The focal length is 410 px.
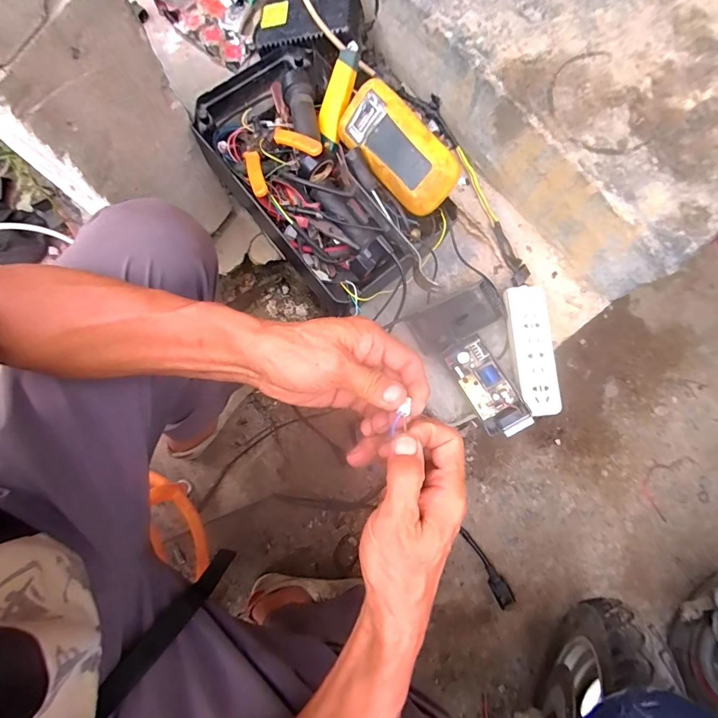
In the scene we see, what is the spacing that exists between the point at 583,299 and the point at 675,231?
0.471 ft

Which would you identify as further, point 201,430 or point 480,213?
point 201,430

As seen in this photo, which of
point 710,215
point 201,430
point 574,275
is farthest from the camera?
point 201,430

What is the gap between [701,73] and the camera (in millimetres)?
534

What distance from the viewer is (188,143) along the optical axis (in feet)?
1.817

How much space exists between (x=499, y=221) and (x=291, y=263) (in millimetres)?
377

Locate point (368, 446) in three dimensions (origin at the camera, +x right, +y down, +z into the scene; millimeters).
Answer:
(8, 67, 315)

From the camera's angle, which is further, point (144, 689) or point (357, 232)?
point (357, 232)

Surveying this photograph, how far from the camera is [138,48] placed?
0.424 metres

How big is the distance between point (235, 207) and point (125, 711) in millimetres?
704

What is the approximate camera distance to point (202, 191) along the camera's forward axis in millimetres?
629

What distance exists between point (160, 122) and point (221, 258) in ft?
0.870

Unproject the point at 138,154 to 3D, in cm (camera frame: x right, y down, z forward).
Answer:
(-26.8, -24.9, 49.7)

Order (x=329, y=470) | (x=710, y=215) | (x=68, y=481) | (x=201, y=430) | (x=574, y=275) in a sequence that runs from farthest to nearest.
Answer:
(x=329, y=470)
(x=201, y=430)
(x=574, y=275)
(x=710, y=215)
(x=68, y=481)

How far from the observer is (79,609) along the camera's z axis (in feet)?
1.093

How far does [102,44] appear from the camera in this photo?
0.392 meters

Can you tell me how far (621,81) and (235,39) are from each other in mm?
581

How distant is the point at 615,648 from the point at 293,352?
21.87 inches

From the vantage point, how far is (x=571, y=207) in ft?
1.820

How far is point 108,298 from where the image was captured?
320 mm

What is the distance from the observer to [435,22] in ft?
1.780

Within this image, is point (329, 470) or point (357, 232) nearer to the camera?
point (357, 232)

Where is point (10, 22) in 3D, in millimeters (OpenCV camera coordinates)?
(-274, -265, 321)
